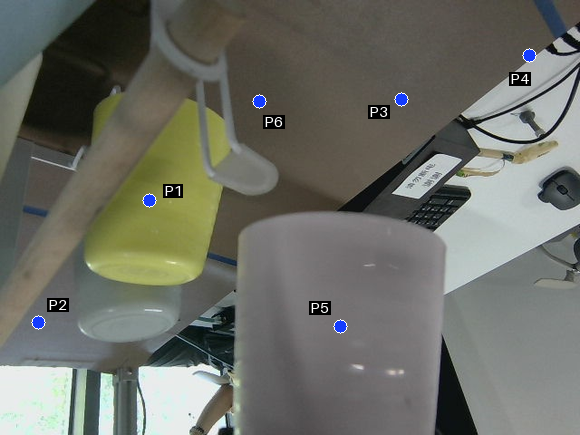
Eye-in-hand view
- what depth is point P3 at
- Point P3 sits about 0.362 m away.
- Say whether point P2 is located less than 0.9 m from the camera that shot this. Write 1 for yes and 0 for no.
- 1
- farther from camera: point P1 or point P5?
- Point P1 is the farther one.
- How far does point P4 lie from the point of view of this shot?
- Its depth is about 0.351 m.
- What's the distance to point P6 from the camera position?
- 0.333 m, roughly.
